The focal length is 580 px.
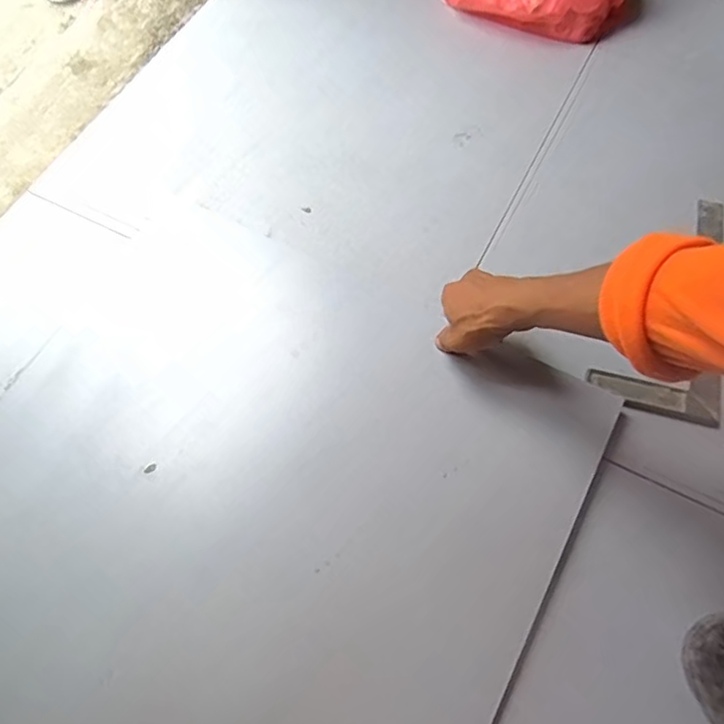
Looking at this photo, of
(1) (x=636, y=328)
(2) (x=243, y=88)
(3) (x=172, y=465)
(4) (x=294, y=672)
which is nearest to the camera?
(1) (x=636, y=328)

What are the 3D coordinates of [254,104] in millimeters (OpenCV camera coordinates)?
(-162, -383, 860)

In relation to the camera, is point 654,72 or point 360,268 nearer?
point 360,268

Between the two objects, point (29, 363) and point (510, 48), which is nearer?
point (29, 363)

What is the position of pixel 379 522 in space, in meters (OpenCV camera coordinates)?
(0.016, 0.159, 0.579)

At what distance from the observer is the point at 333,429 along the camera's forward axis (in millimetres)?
613

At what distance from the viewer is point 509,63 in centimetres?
86.7

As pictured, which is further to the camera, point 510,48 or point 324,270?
point 510,48

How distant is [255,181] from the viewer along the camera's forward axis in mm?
785

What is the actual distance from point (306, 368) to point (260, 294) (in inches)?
4.49

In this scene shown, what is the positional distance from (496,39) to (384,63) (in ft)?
0.574

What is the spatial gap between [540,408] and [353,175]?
1.322ft

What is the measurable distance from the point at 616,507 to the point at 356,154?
0.551 metres

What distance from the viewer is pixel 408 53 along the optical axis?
889mm

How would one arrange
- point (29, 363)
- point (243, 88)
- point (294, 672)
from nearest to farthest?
point (294, 672) < point (29, 363) < point (243, 88)

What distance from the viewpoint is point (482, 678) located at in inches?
21.14

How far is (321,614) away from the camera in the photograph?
1.799 ft

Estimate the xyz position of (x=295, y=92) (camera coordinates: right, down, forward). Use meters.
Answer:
(-0.100, -0.403, 0.866)

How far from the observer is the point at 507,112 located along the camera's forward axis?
0.832m

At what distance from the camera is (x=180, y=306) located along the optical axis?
694 mm

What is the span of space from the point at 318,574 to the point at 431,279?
1.181 feet

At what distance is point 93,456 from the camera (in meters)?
0.616
